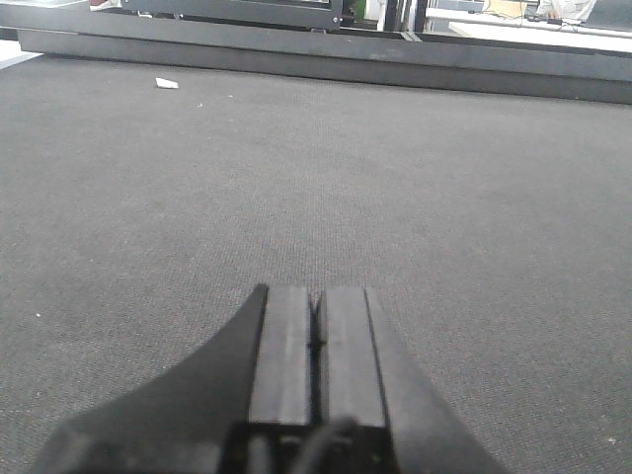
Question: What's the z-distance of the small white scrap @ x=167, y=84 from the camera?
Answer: Around 32 inches

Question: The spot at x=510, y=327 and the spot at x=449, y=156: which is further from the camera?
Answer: The spot at x=449, y=156

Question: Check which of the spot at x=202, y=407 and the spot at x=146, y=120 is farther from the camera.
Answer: The spot at x=146, y=120

